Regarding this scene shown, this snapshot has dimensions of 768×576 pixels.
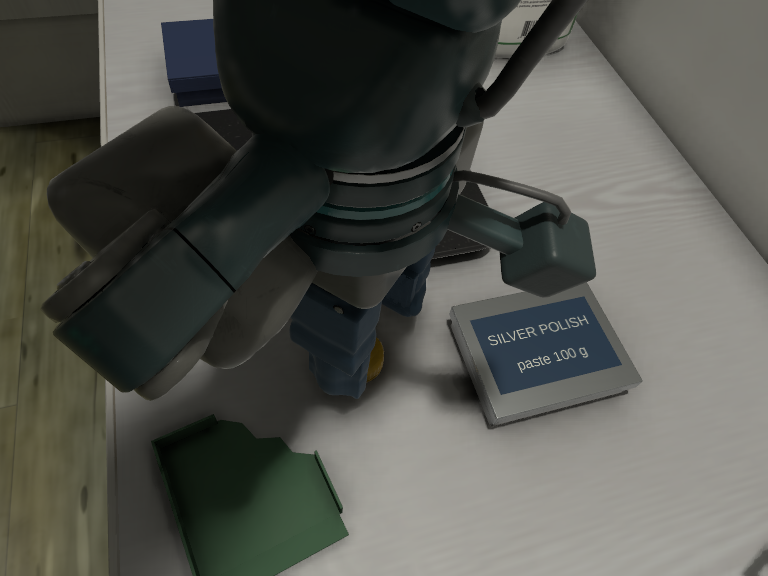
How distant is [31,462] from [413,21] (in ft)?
3.837

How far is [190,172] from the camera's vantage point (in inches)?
5.90

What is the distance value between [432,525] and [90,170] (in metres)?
0.241

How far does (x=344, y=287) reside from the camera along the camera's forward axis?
19.4 cm

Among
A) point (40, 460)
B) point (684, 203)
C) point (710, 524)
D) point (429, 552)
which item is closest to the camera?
point (429, 552)

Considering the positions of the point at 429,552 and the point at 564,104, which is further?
the point at 564,104

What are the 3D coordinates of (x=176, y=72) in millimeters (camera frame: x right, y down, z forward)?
(-162, -168, 431)

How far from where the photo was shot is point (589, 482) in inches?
12.31

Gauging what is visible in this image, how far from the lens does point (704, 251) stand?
16.39 inches

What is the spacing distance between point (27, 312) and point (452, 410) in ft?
3.808

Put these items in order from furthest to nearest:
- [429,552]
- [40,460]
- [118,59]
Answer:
[40,460], [118,59], [429,552]

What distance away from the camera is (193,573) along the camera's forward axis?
0.260m

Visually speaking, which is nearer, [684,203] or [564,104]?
[684,203]

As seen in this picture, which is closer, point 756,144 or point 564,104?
point 756,144

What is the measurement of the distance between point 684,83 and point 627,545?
1.208ft

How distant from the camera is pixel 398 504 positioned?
0.297m

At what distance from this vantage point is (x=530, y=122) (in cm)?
48.1

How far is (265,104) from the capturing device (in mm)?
128

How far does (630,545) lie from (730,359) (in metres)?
0.150

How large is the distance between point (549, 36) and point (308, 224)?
3.16 inches

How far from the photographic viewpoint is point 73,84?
1.417 meters

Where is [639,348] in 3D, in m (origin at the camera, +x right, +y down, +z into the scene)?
(0.168, 0.040, 0.364)

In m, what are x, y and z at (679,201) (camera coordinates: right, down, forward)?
(0.237, -0.069, 0.443)
